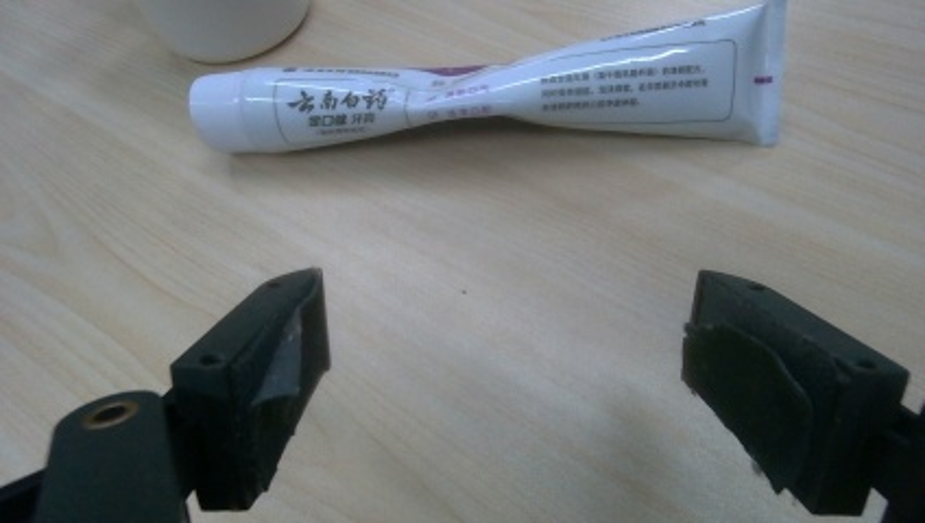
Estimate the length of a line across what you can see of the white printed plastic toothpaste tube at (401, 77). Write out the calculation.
Real size ≈ 19.5 cm
Endpoints: (194, 80), (781, 72)
Size in pixels = √((781 - 194)² + (80 - 72)²) = 587 px
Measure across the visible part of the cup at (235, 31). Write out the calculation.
Real size ≈ 5.7 cm
Endpoints: (155, 31), (293, 31)
Size in pixels = 293 - 155 = 138 px
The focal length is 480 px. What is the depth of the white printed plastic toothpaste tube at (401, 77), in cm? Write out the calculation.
Depth = focal length × real size / size in pixels = 480 × 19.5 / 587 = 15.9 cm
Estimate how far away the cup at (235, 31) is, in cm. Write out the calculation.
Depth = focal length × real size / size in pixels = 480 × 5.7 / 138 = 19.8 cm
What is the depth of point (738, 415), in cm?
8.0
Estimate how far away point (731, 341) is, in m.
0.080
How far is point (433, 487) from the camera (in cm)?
11.9
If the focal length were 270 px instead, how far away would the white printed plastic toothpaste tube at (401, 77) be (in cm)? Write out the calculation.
Depth = focal length × real size / size in pixels = 270 × 19.5 / 587 = 9.0 cm
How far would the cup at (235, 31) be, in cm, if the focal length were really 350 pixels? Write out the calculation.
Depth = focal length × real size / size in pixels = 350 × 5.7 / 138 = 14.5 cm
